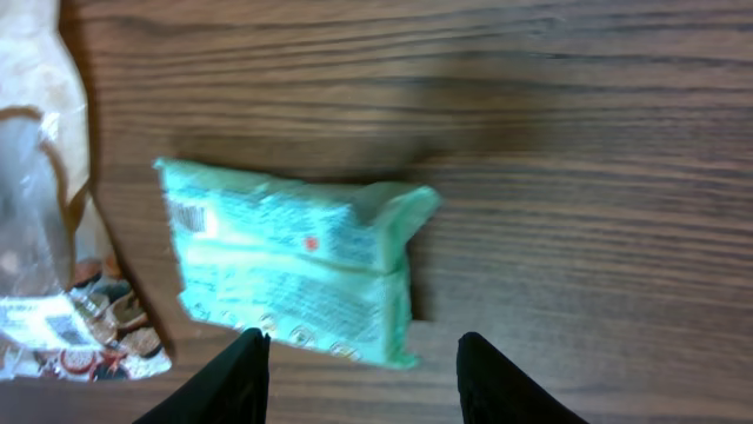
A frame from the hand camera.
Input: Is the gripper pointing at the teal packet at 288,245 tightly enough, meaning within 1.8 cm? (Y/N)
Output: N
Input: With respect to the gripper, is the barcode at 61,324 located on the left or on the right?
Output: left
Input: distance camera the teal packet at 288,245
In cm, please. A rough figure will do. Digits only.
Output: 15
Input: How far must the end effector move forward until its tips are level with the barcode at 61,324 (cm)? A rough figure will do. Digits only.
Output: 8
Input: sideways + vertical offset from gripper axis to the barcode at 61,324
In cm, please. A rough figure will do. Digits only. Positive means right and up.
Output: [-16, -6]
